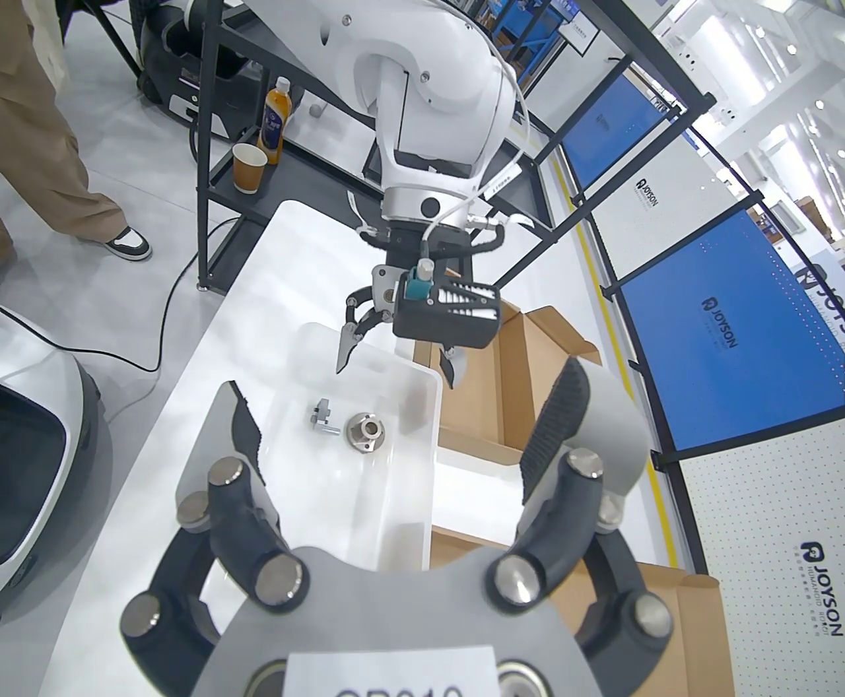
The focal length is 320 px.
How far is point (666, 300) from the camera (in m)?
1.845
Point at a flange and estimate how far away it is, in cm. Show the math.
Position in the image: (366, 431)
Opposite edges: (354, 415), (376, 449)
Size in pixels = sqrt((376 - 354)**2 + (449 - 415)**2) = 40 px
Actual size ~ 5.3 cm
Depth = focal length * actual size / size in pixels = 320 * 5.3 / 40 = 42.4 cm
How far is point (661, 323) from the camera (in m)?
1.839
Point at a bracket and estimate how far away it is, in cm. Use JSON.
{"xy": [323, 418], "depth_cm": 40.3}
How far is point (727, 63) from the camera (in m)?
2.199
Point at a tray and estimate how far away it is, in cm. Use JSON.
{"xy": [397, 503], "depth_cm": 39.7}
